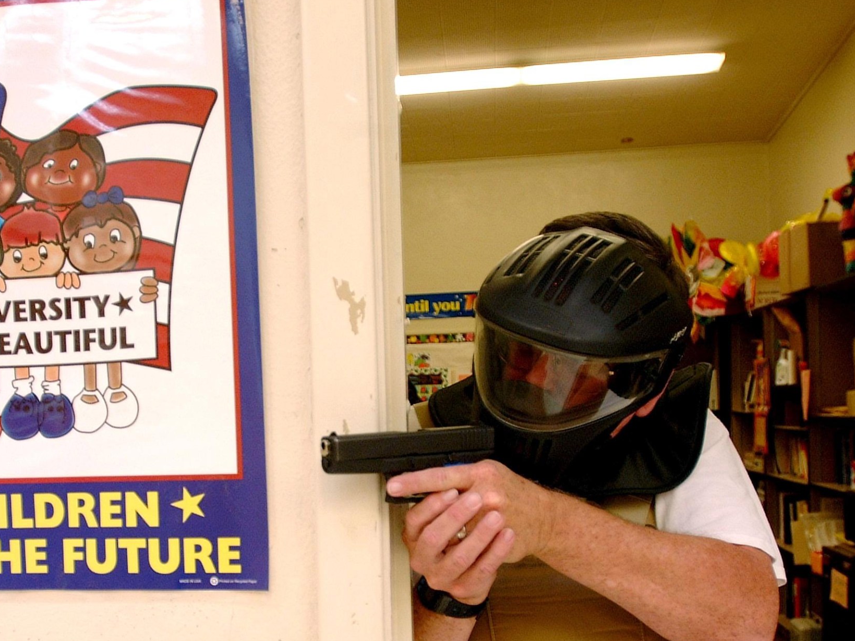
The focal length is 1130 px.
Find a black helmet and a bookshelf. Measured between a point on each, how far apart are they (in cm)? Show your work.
Black helmet: pixel (572, 343), depth ≈ 133.4 cm
Bookshelf: pixel (826, 423), depth ≈ 476.3 cm
Difference in the image plane ≈ 196.1 cm
Depth difference = 476.3 - 133.4 = 342.9 cm
Straight-line distance = sqrt(difference in the image plane^2 + depth difference^2) = sqrt(196.1^2 + 342.9^2) = 395.0 cm
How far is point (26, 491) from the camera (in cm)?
130.3
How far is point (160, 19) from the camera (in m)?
1.270
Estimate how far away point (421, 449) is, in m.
1.214
